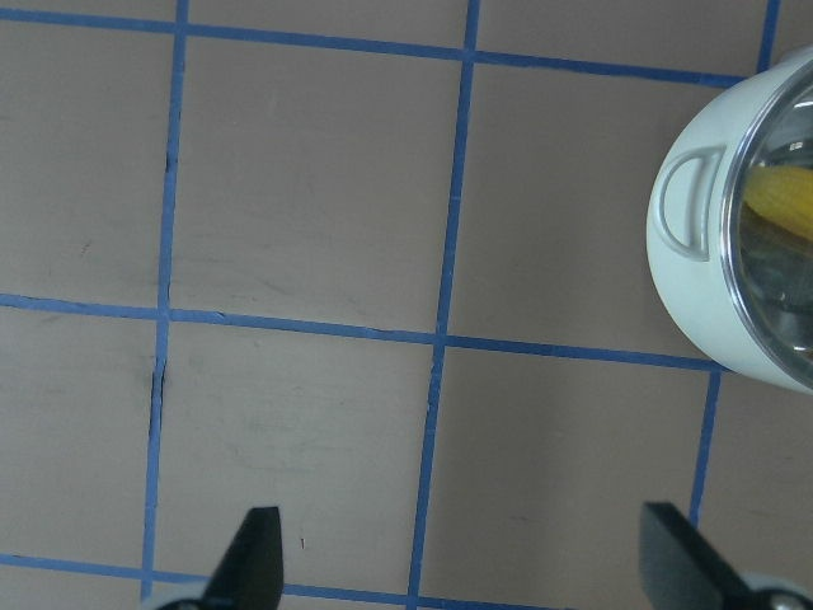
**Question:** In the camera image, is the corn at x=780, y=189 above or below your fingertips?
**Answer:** above

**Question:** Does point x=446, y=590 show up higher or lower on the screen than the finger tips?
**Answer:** lower

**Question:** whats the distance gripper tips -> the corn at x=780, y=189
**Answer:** 14.8in

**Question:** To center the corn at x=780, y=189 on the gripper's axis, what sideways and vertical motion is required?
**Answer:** right by 9.7in / up by 4.4in

